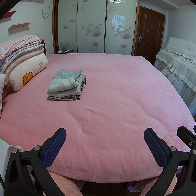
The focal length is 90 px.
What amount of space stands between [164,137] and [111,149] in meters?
0.268

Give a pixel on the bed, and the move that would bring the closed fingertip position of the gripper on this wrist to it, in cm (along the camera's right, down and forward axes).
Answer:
(119, 98), offset (12.2, -3.9, 41.2)

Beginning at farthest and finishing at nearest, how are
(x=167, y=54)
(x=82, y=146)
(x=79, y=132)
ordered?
(x=167, y=54)
(x=79, y=132)
(x=82, y=146)

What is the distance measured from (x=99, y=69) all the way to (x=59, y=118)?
64.2 centimetres

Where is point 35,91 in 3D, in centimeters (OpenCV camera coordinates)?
(-49.6, -5.5, 61.5)

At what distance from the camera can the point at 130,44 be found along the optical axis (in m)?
1.902

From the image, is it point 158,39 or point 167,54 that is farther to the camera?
point 158,39

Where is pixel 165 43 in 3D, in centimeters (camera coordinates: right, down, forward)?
(206.8, -175.3, 194.8)

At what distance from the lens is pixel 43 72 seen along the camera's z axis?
925 millimetres

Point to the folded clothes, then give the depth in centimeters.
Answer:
[66,84], 52.7 centimeters

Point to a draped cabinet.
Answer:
[195, 68]

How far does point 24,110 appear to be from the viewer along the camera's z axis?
18.12 inches

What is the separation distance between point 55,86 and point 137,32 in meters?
2.872

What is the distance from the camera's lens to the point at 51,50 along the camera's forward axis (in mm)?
2027

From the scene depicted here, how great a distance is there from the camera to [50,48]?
6.415 feet

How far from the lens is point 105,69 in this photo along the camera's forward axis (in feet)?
3.007

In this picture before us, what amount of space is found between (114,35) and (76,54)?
1053mm

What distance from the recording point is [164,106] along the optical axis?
0.481 m

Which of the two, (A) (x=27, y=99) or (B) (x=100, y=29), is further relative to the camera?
(B) (x=100, y=29)

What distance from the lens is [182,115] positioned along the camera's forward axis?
401mm

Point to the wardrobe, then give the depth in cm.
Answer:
(92, 25), 171.3 cm
